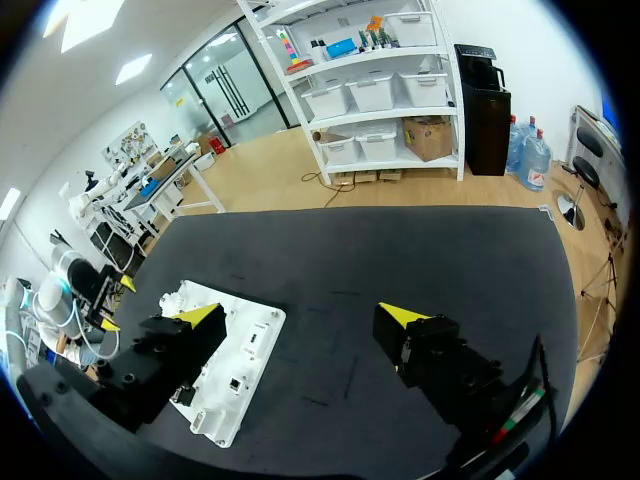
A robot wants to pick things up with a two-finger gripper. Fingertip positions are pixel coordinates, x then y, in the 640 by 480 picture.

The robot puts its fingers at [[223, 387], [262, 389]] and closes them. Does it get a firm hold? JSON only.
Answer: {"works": true}

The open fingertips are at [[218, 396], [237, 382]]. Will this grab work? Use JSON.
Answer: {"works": false, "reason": "finger_hits_object"}

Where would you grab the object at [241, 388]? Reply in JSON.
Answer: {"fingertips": [[239, 402], [242, 373]]}

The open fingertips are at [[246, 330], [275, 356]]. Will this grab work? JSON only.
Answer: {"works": true}

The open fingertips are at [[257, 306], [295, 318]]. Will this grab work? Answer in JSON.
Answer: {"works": false, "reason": "misses"}

